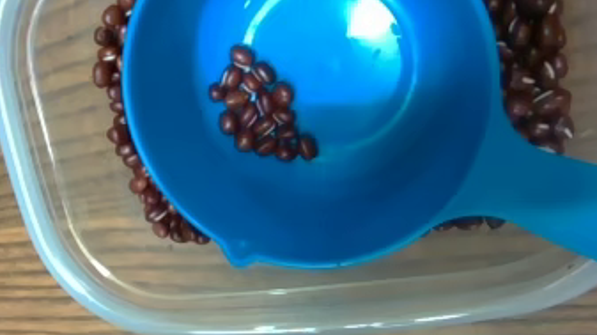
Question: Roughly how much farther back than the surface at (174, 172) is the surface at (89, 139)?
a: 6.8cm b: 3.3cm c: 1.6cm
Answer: a: 6.8cm

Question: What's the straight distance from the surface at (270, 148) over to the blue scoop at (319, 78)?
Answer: 2.5cm

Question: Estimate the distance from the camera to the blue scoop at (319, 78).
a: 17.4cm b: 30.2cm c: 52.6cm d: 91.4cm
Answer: a: 17.4cm

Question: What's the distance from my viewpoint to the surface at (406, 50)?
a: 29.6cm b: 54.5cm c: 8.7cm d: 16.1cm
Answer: d: 16.1cm

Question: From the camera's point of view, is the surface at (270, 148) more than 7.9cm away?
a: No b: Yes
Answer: b: Yes

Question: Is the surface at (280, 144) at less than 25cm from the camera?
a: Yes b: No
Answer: a: Yes

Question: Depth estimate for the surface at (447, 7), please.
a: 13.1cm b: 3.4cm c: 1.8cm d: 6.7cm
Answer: a: 13.1cm

